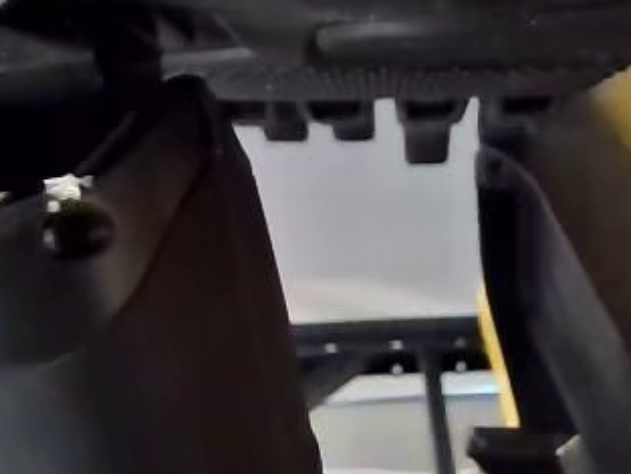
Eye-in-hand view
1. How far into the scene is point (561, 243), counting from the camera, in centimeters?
12.4cm.
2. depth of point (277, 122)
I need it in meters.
0.102m.
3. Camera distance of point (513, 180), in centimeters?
15.0cm.
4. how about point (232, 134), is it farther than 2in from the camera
Yes.
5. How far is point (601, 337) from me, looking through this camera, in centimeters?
11.1cm.
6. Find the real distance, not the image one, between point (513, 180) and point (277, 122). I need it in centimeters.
7.4cm.
